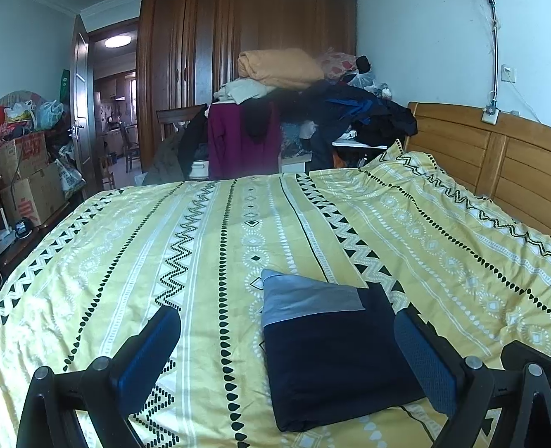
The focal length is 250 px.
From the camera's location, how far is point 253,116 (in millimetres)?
1464

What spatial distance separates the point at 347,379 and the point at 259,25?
2260 millimetres

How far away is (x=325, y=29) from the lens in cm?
170.6

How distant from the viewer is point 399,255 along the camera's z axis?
660 millimetres

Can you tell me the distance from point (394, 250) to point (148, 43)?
2.169 meters

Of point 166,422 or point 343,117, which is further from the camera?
point 343,117

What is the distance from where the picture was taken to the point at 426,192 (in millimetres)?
905

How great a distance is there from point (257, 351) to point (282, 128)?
4.779 ft

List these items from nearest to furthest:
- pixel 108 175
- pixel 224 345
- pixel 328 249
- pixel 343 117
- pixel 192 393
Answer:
pixel 192 393 → pixel 224 345 → pixel 328 249 → pixel 343 117 → pixel 108 175

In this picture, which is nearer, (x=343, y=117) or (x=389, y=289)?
(x=389, y=289)

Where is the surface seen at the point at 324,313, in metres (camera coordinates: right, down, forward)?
(0.092, 0.166, 0.452)

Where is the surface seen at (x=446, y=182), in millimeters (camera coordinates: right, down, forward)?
(740, -193, 924)

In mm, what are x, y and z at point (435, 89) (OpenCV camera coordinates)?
(917, -804, 1127)

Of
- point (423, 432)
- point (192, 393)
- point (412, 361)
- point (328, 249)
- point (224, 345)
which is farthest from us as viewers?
point (328, 249)

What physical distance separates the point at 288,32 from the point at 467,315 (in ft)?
7.244

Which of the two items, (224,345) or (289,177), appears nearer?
(224,345)

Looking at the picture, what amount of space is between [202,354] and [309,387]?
19.5 cm

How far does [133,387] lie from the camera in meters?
0.061

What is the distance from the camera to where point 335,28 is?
171.4 cm

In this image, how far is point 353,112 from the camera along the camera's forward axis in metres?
1.458

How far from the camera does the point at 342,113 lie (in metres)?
1.472

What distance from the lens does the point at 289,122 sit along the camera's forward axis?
1586 millimetres

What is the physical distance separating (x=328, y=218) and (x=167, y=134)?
1.572m
